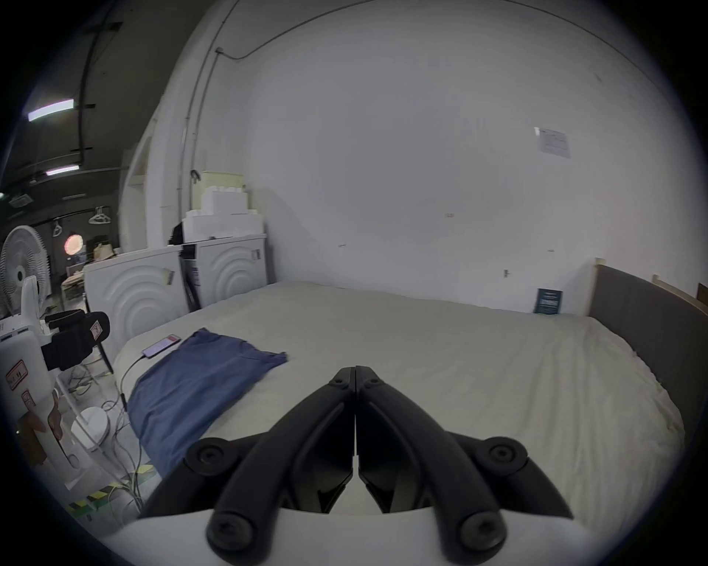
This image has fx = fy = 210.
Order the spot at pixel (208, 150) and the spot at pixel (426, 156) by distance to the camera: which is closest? the spot at pixel (426, 156)
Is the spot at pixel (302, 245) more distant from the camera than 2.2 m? no
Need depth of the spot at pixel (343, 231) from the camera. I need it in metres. approx. 1.31 m
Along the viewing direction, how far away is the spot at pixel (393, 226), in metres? approx. 1.16 m
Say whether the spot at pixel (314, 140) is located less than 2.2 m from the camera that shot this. yes
